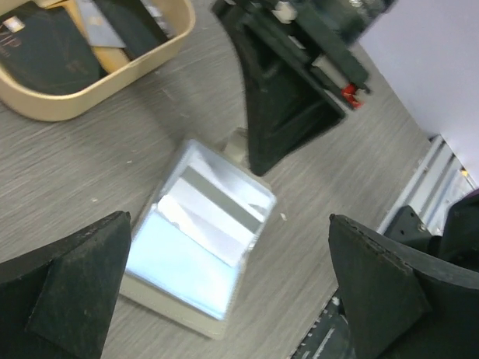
### Does the end effector need a leftward or rightward shift to align with the black credit card at (34,40)?
left

### how far is the black credit card at (34,40) in front of gripper along the direction its pointing
Use centimetres. Digits only.
17.7

